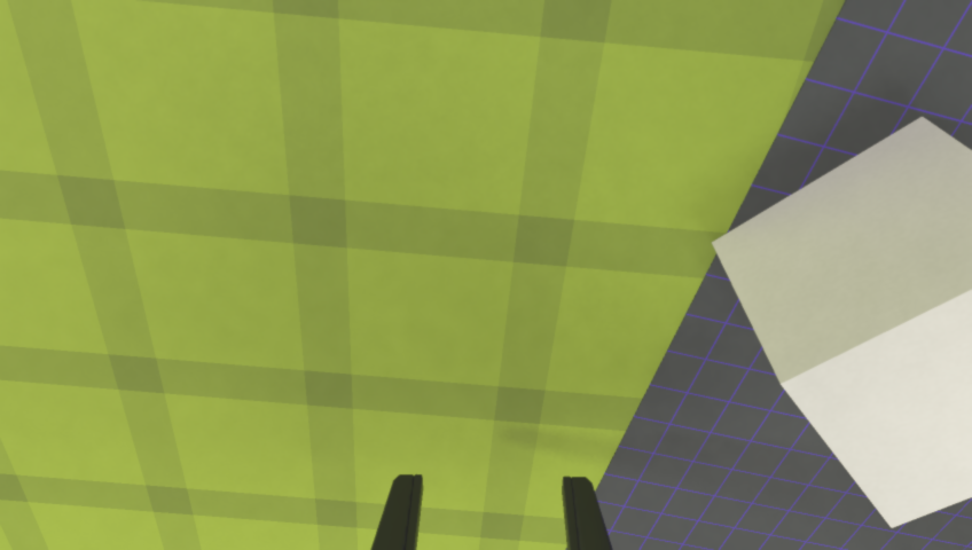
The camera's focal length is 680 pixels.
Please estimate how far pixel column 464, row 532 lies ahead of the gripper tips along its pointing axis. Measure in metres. 0.016 metres
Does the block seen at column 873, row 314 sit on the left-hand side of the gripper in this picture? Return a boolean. false
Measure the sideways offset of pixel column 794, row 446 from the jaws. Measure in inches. right 2.4 inches
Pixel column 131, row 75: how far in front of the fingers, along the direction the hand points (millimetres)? 17 millimetres
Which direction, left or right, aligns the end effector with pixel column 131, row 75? left
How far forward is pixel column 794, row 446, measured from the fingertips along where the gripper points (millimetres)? 14 millimetres
